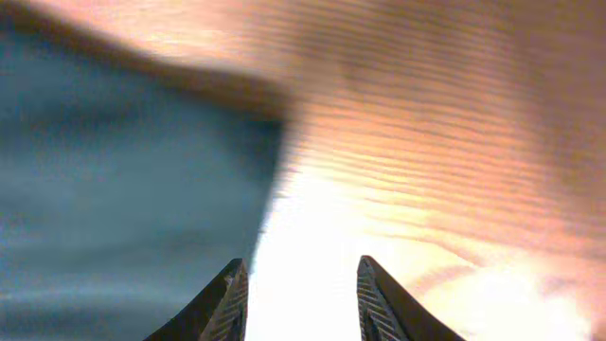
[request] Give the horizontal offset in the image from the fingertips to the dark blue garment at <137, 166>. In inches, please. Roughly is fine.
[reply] It's 3 in left.
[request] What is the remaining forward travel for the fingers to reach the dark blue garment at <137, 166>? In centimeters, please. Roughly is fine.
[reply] Still 7 cm.
